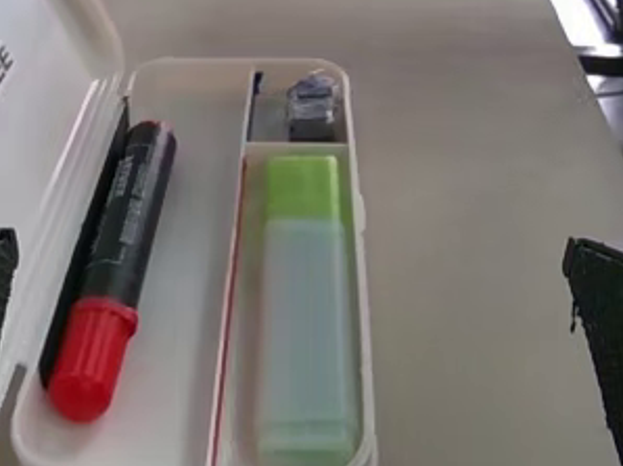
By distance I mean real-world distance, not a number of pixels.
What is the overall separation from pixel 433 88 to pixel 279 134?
0.250 feet

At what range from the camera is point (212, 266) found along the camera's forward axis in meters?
0.256

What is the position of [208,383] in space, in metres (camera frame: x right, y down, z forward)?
(-0.028, 0.040, 0.221)

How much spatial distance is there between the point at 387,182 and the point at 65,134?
0.369 feet

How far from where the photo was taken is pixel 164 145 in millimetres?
278

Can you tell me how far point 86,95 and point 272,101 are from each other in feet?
0.251

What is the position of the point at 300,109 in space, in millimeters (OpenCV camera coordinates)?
(-5, -46, 306)

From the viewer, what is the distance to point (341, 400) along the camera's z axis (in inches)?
8.03

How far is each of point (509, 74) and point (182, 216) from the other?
6.47 inches

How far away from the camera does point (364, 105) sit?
0.336 m

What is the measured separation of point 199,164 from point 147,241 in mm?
55

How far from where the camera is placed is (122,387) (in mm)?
216

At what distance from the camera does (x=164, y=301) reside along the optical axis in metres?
0.242

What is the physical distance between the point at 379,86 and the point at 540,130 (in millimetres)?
67

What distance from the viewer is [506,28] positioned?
389mm

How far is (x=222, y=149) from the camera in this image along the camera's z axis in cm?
30.1

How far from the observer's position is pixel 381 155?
1.014ft

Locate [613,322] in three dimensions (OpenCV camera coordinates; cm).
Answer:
(3.3, 1.0, 9.5)

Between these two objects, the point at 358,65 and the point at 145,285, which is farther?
the point at 358,65
